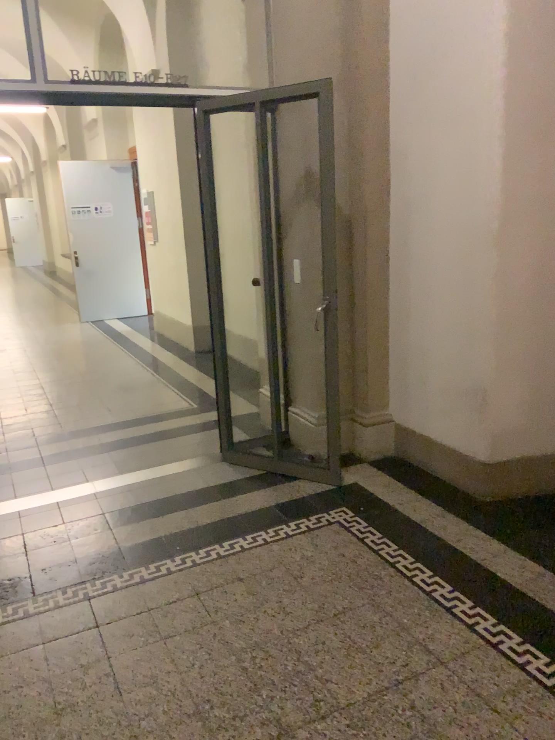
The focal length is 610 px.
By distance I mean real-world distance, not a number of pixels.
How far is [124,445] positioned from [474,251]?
2579 millimetres

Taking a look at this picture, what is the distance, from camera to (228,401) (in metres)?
4.89

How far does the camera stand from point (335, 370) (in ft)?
10.8

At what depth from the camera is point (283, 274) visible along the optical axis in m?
3.93

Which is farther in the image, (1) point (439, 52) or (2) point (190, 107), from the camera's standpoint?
(2) point (190, 107)

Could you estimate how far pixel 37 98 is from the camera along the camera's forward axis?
3121 millimetres

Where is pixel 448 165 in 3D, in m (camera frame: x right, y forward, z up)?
(0.86, 3.08, 0.99)

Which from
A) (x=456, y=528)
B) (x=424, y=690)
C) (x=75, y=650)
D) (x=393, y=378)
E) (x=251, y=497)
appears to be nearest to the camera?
(x=424, y=690)

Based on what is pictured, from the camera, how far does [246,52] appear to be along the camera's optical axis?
4.52 metres

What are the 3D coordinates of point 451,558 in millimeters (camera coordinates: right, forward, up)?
(764, 2688, -858)

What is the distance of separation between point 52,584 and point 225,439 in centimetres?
154

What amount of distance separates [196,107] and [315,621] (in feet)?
8.75

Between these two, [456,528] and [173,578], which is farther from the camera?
[456,528]

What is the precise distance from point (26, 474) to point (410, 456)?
7.70 ft

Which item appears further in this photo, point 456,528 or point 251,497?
point 251,497

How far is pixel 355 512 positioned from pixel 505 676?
123 cm

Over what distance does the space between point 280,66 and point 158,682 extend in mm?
3128

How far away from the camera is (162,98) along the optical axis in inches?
132

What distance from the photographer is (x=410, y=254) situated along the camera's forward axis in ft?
11.3

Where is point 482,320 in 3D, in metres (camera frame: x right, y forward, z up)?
(1.02, 3.04, 0.20)

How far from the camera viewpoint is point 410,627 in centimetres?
227

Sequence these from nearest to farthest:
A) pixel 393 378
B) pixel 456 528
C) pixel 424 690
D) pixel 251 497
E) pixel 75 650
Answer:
pixel 424 690 < pixel 75 650 < pixel 456 528 < pixel 251 497 < pixel 393 378

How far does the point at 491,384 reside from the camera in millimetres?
3094
